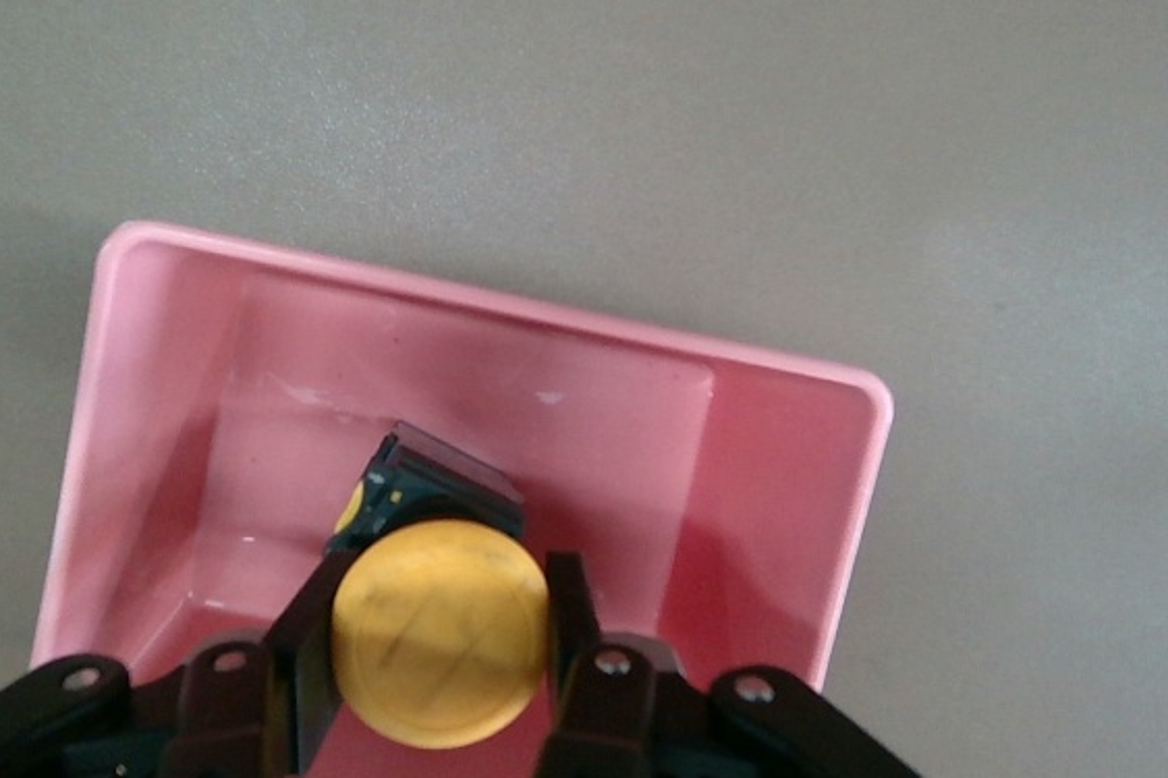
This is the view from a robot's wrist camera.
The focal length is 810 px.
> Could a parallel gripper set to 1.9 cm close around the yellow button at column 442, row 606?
no
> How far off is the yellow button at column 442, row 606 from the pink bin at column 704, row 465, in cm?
10.4 cm
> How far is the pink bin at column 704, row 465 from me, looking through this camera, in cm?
21.4 cm
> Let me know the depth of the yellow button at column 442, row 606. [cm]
13.1 cm
